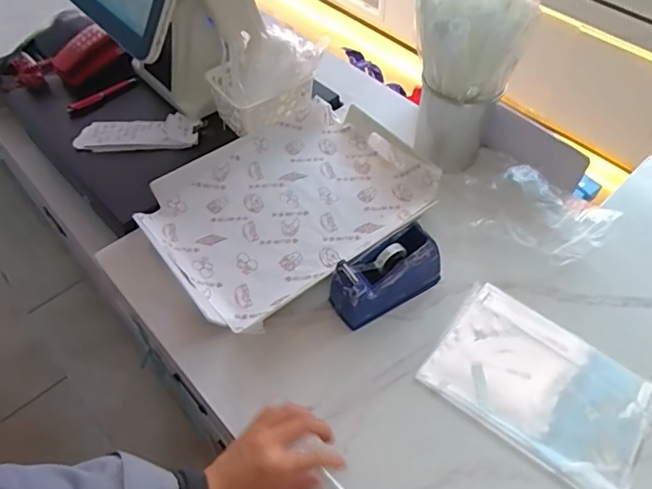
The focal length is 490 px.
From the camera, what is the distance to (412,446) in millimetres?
520

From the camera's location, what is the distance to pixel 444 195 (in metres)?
0.701

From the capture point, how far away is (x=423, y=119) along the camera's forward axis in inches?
28.20

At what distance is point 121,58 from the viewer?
2.876 feet

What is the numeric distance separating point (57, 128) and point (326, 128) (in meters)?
0.453

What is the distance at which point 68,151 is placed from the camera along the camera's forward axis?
2.588ft

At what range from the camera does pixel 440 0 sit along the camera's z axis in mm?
582

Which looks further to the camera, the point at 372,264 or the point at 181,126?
the point at 181,126

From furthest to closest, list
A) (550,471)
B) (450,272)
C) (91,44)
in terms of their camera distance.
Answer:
(91,44), (450,272), (550,471)

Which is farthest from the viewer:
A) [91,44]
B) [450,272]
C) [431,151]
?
[91,44]

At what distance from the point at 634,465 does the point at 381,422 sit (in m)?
0.260

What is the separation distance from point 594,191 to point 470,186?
0.248m

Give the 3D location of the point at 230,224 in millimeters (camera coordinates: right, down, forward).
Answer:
(-135, -29, 695)

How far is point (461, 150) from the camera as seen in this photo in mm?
722

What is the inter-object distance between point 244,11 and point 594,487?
1040mm

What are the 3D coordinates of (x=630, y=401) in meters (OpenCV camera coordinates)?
(0.330, 0.170, 0.531)

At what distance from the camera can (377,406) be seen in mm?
547

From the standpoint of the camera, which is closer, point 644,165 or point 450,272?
point 450,272

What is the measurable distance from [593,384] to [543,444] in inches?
3.69

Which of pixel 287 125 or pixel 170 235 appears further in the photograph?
pixel 287 125

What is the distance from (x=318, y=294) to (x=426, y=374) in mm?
164

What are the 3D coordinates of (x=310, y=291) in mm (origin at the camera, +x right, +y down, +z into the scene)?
(-19, 59, 624)

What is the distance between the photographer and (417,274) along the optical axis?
0.591m
